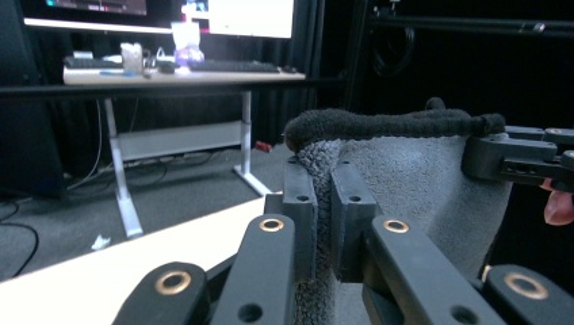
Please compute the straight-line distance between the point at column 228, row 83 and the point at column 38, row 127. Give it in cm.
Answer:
83.8 cm
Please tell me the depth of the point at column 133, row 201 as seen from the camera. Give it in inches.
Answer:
64.2 in
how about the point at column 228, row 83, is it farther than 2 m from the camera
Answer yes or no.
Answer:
No
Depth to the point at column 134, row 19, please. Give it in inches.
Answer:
54.8 in
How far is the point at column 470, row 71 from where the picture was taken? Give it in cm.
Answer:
106.7 cm
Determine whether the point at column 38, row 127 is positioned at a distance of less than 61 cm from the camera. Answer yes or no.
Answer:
No
